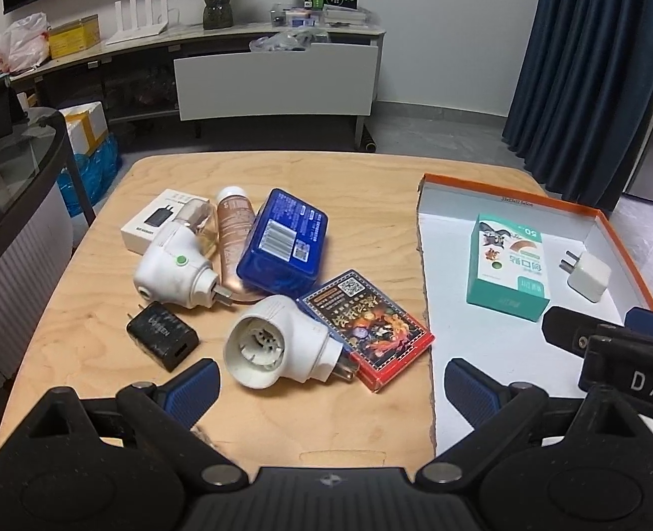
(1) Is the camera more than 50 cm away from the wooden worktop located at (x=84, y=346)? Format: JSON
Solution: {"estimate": false}
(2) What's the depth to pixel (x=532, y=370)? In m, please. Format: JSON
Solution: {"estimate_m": 0.257}
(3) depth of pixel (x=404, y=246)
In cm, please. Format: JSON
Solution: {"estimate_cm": 36.0}
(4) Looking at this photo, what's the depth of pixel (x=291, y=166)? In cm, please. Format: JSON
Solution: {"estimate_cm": 46.3}
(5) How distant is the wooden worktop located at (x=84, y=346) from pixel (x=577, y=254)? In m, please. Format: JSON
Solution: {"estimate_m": 0.511}
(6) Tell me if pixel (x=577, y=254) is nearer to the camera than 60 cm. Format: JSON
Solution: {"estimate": true}
